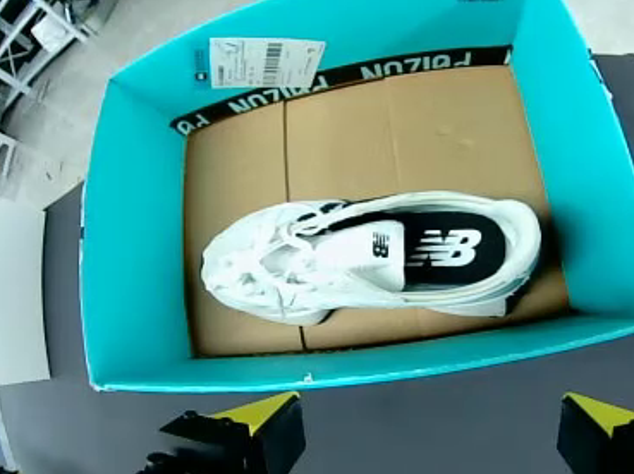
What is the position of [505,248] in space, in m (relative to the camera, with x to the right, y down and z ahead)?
(0.143, 0.007, 0.248)

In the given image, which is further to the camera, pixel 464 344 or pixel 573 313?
pixel 573 313

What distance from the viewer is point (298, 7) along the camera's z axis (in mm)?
261

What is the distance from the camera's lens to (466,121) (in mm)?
327

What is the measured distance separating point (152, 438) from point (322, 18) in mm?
509

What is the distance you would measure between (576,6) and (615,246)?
64.71 inches

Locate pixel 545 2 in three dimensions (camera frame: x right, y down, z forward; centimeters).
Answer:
(15.4, -19.0, 19.4)

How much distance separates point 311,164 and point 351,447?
0.286 metres

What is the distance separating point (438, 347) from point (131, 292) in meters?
0.279

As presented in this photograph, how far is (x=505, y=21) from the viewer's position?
0.844ft

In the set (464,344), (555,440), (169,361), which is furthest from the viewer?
(169,361)

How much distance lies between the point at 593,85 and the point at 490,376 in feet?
0.846

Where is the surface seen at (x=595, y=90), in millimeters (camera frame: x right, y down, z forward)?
(162, -99, 162)

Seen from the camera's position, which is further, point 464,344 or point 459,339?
point 459,339

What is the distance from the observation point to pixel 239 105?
0.395 meters

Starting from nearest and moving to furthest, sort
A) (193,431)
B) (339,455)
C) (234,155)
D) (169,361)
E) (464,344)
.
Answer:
1. (193,431)
2. (464,344)
3. (339,455)
4. (169,361)
5. (234,155)

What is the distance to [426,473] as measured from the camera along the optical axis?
27.9 cm

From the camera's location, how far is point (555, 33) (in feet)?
0.636

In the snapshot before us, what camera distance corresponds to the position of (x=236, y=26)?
0.901ft

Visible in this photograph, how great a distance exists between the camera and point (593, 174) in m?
0.187

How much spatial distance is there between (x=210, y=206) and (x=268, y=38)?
7.58 inches

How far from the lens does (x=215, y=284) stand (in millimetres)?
305

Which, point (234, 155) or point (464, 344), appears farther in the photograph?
point (234, 155)
